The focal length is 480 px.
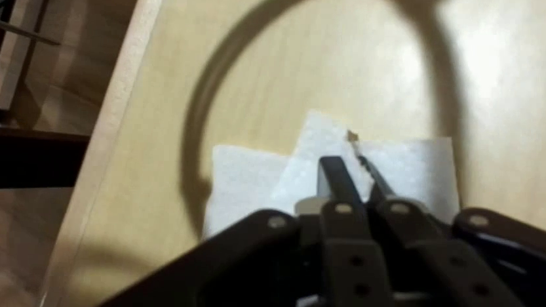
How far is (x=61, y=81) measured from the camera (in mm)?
1319

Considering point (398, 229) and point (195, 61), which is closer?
point (398, 229)

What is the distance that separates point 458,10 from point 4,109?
1536mm

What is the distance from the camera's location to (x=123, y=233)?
0.763 feet

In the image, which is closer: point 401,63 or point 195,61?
point 401,63

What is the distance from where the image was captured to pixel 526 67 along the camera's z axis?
16.1cm

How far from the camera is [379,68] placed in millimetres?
182

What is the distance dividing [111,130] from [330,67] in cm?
11.7

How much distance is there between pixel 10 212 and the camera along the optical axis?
1.416 m

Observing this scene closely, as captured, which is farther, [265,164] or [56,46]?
[56,46]

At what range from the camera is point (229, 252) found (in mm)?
108

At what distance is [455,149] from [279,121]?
6.9cm

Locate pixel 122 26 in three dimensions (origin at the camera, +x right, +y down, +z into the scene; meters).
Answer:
(-0.388, -0.328, 1.228)

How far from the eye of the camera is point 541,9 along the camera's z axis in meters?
0.159

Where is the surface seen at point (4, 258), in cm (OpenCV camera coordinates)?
(-80.1, 31.1, 141.9)

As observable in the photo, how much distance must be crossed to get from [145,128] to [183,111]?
23 mm

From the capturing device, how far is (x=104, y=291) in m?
0.236

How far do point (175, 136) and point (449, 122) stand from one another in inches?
4.69

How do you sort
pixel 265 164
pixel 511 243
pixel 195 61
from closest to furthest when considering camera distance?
pixel 511 243, pixel 265 164, pixel 195 61

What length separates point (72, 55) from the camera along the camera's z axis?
130.5 centimetres

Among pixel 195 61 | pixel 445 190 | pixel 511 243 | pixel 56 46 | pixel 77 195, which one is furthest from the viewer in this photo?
pixel 56 46

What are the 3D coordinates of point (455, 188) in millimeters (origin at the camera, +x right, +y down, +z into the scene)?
(62, 12, 164)

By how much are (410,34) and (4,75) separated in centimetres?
153.8
